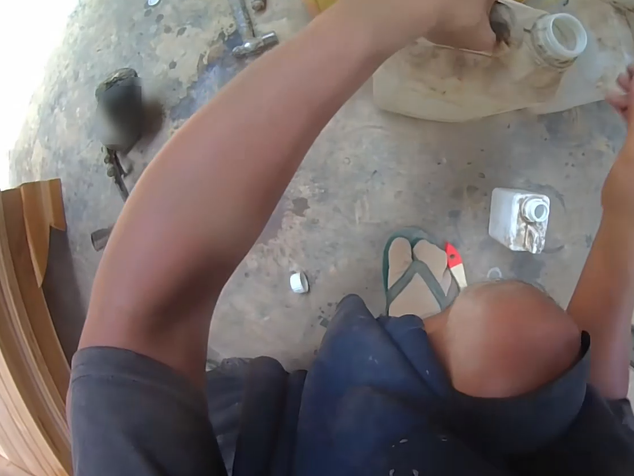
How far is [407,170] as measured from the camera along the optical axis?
556 millimetres

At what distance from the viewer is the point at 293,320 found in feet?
2.070

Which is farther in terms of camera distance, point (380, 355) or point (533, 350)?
point (380, 355)

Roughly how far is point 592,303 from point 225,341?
0.611 meters

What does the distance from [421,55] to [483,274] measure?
1.439 ft

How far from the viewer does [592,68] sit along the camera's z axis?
10.32 inches

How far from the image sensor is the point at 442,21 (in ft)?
0.569

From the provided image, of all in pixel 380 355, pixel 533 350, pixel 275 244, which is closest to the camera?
pixel 533 350

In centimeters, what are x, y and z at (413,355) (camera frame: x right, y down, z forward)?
(6.1, 7.8, 21.6)

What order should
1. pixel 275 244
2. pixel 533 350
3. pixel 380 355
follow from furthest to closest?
pixel 275 244, pixel 380 355, pixel 533 350

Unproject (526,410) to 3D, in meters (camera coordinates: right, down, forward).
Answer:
(0.104, 0.090, 0.142)

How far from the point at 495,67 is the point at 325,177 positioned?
0.346m

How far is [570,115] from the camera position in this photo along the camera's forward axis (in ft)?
1.598

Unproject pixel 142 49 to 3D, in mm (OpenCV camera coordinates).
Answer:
(-373, -369, 569)

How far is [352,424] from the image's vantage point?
0.190 metres

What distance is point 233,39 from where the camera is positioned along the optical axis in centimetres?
54.9

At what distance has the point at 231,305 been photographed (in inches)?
24.89

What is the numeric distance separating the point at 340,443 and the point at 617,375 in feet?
0.920

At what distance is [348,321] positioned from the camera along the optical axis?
0.860 feet

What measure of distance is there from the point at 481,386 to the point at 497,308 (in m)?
0.049

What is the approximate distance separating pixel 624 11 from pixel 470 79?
0.223 m

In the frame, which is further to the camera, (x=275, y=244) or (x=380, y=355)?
(x=275, y=244)
